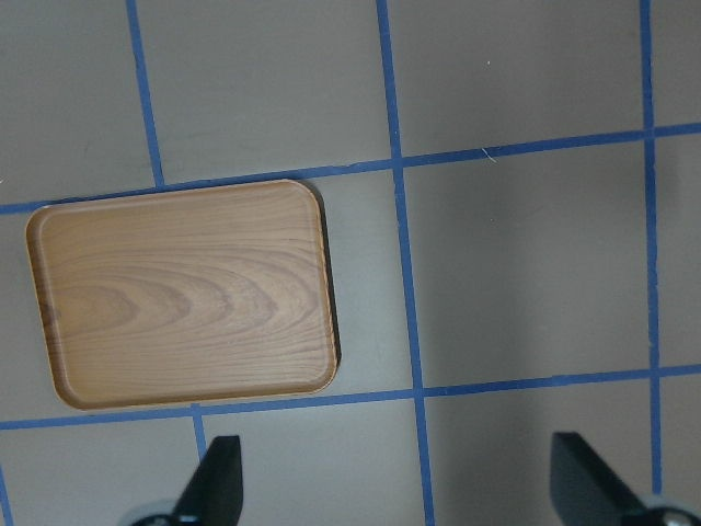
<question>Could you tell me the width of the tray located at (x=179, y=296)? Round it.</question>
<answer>~31 centimetres</answer>
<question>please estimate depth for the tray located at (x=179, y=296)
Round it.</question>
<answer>~54 centimetres</answer>
